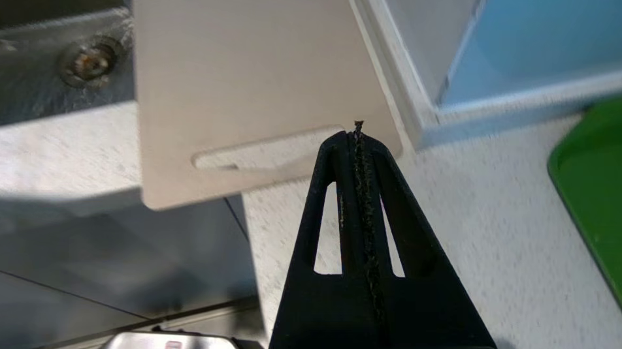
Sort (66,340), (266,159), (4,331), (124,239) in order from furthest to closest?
1. (66,340)
2. (4,331)
3. (124,239)
4. (266,159)

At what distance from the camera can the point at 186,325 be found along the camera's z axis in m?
1.035

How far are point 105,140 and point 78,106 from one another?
34.2 centimetres

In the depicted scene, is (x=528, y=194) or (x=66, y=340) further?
(x=66, y=340)

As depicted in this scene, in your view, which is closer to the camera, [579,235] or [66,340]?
[579,235]

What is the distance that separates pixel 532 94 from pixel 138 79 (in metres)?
0.387

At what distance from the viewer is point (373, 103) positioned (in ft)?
1.356

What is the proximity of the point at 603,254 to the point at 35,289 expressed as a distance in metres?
0.682

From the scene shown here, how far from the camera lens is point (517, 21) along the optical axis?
27.2 centimetres

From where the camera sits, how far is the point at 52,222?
0.422 m

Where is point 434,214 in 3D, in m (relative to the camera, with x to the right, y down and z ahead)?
(0.107, 0.035, 0.368)

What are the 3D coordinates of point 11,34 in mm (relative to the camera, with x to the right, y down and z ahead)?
(-558, -260, 771)

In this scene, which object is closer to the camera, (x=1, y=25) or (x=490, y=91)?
(x=490, y=91)

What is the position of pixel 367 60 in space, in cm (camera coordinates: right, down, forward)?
(5.8, -11.9, 43.4)

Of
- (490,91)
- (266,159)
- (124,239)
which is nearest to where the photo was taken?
(490,91)

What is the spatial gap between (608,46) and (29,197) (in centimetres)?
52.5

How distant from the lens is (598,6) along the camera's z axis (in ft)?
0.908

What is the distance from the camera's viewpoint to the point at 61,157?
418 mm

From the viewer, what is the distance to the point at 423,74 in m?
0.352

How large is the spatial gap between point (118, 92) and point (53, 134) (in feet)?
0.994

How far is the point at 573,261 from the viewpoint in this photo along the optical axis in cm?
34.6

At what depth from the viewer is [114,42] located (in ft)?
2.463

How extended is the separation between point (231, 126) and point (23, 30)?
2.045 ft
